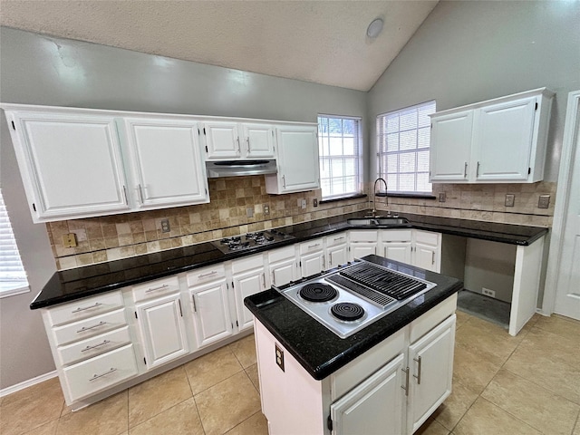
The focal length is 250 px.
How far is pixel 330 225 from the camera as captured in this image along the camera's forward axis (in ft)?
10.7

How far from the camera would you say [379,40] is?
306 centimetres

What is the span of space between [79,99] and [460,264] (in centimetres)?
428

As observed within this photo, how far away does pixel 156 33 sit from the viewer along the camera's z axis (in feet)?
6.99

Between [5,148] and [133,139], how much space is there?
0.91 meters

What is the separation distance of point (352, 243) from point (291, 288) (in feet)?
6.29

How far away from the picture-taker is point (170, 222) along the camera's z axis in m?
2.51

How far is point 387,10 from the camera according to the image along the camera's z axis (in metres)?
2.72

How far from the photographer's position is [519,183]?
2.52m

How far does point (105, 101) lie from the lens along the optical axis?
6.97 feet

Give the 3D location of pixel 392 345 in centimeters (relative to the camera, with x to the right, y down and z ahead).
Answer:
(48, 60, 117)

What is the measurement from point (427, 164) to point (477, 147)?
83cm

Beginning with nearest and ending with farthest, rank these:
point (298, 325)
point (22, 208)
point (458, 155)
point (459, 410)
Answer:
point (298, 325) < point (459, 410) < point (22, 208) < point (458, 155)

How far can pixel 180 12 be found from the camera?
6.75 feet

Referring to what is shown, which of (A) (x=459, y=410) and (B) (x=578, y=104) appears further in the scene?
(B) (x=578, y=104)

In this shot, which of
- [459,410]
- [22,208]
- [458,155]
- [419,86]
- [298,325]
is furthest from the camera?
[419,86]

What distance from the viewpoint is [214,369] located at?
2.19 m

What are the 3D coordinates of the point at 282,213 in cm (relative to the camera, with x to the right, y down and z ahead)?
(-10, -5, 325)

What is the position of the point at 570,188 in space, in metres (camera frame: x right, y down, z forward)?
(2.65, -0.28, 2.35)

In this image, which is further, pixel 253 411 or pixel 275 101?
pixel 275 101

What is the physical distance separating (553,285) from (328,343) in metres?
2.94

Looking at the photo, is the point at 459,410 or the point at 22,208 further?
the point at 22,208

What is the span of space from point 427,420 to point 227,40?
347 cm
